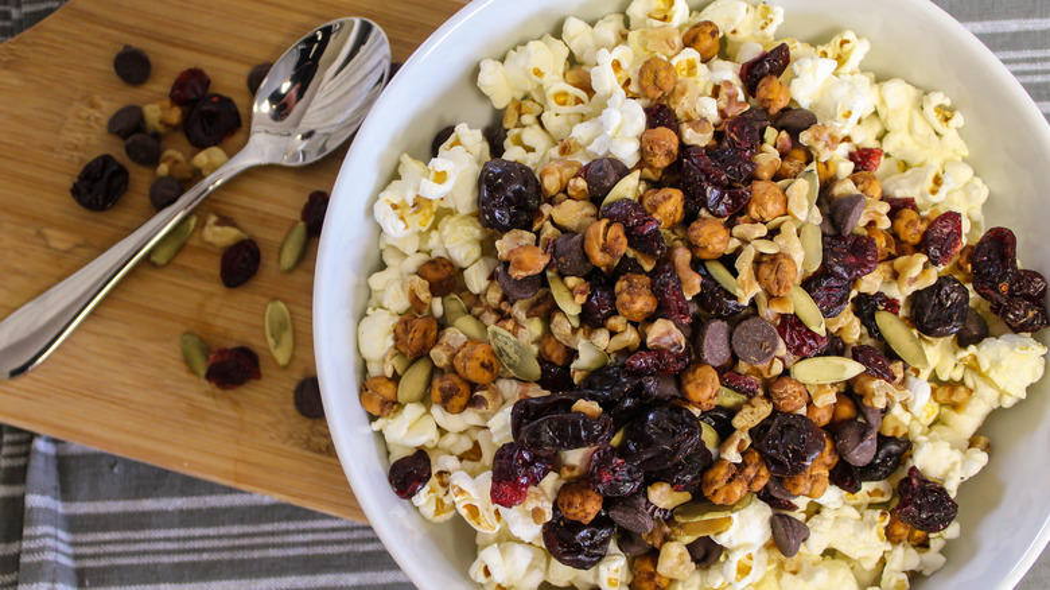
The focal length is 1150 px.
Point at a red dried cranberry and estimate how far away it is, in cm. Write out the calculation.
Position in the image: (789, 443)
Opposite edges: (754, 442), (825, 443)
Size in the image = √((825 − 754)² + (443 − 442)²) = 71 px
Actual size ≈ 1.5 cm
Distance from the camera = focal length × actual size / size in the image = 1150 × 1.5 / 71 = 24.3 cm
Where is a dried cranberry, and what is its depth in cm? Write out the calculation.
Position in the image: (661, 437)
Opposite edges: (617, 453), (699, 422)
Size in the image = √((699 − 617)² + (453 − 422)²) = 88 px
Actual size ≈ 1.8 cm
Distance from the camera = focal length × actual size / size in the image = 1150 × 1.8 / 88 = 23.5 cm
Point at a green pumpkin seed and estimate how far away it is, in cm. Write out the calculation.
Position in the image: (825, 369)
Opposite edges: (792, 372), (863, 368)
Size in the image = √((863 − 792)² + (372 − 368)²) = 71 px
Actual size ≈ 1.5 cm
Distance from the camera = focal length × actual size / size in the image = 1150 × 1.5 / 71 = 24.3 cm
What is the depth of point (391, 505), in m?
0.25
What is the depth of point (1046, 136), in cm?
25.0
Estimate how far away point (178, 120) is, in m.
0.31
